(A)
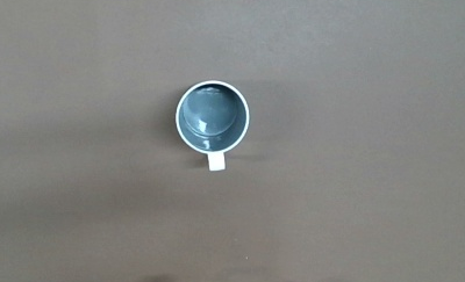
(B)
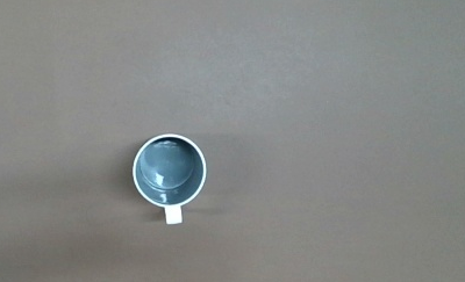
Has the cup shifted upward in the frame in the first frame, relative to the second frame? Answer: Yes.
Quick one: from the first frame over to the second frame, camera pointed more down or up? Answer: Up.
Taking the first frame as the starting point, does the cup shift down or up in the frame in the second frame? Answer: Down.
